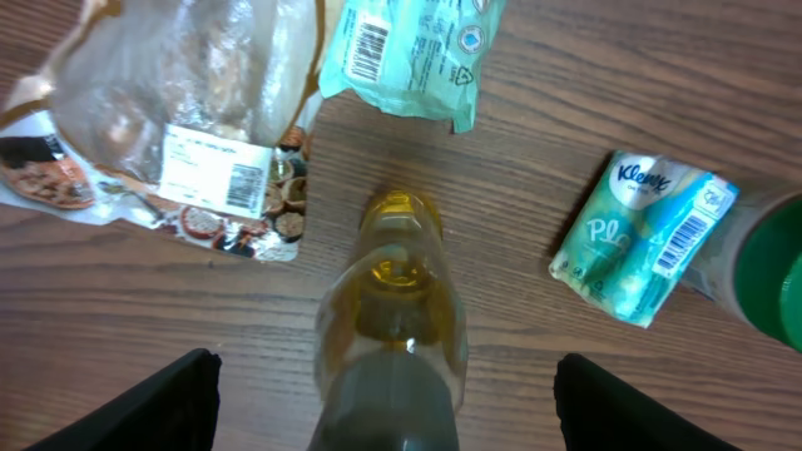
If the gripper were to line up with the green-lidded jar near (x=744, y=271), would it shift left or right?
right
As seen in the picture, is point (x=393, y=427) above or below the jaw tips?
below
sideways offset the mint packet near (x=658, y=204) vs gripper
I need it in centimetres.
right: 11.6
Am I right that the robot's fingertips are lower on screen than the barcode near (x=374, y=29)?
yes
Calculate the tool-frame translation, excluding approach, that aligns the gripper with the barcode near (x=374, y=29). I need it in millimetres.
left: 12, up: 75
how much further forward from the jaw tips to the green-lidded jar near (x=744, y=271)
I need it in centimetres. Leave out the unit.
7.0
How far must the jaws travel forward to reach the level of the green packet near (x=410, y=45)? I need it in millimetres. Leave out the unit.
135
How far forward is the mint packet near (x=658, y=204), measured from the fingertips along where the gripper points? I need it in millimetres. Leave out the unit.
97
